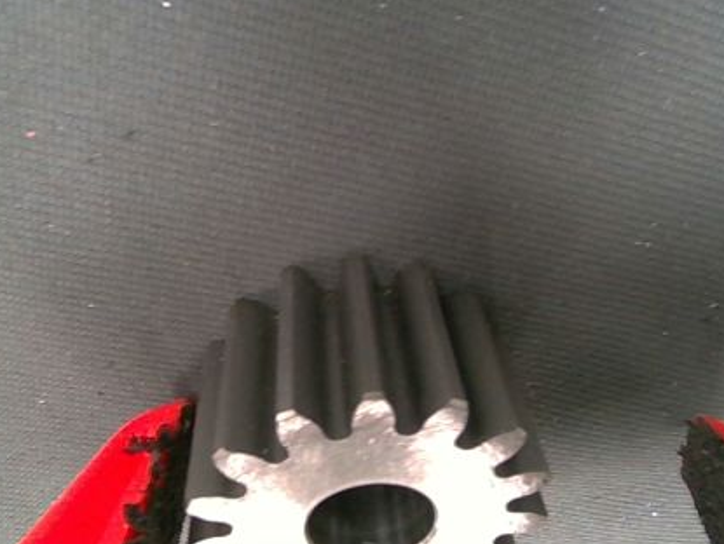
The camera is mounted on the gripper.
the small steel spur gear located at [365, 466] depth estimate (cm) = 7
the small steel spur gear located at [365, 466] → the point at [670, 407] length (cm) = 6
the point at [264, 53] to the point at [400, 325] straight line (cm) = 3
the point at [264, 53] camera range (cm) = 7
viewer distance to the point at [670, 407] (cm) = 10
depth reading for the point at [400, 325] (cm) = 8
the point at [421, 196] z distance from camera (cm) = 8
